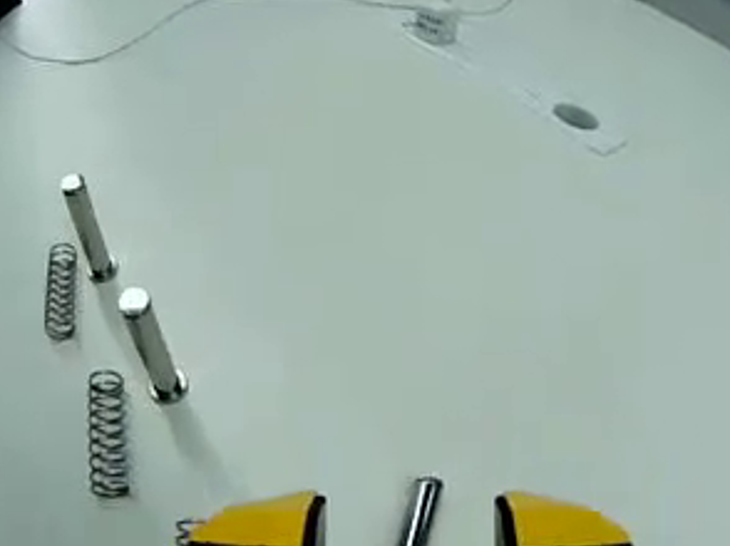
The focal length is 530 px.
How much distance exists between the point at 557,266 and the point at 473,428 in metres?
0.12

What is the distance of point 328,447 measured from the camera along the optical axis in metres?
0.20

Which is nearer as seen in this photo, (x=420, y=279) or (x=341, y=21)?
(x=420, y=279)

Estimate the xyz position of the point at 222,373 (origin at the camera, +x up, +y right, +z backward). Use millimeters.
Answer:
(-43, -61, -215)

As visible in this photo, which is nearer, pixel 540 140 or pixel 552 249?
pixel 552 249

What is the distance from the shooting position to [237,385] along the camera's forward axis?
21.2cm

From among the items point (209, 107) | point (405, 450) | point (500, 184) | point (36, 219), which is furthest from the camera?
point (209, 107)

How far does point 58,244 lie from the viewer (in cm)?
25.5

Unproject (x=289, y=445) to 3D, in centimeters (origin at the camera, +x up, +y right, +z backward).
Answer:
(-6.7, -3.0, -19.6)

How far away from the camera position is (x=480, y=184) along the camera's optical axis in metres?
0.32

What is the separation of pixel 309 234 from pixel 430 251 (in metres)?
0.07

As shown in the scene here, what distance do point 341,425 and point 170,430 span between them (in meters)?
0.07

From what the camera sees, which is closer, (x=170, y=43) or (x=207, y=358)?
(x=207, y=358)

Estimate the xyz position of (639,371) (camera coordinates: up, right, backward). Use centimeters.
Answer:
(-5.0, 13.4, -22.9)

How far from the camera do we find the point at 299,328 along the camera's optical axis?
23.5 cm

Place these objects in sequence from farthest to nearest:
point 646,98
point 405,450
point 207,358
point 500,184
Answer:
point 646,98
point 500,184
point 207,358
point 405,450

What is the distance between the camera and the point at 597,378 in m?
0.23

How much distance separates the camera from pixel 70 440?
18.5cm

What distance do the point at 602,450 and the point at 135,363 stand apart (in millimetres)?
206

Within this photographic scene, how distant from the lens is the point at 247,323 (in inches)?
9.22

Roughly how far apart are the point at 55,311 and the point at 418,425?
0.18 m

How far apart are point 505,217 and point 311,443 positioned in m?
0.18

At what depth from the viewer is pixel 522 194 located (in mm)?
318
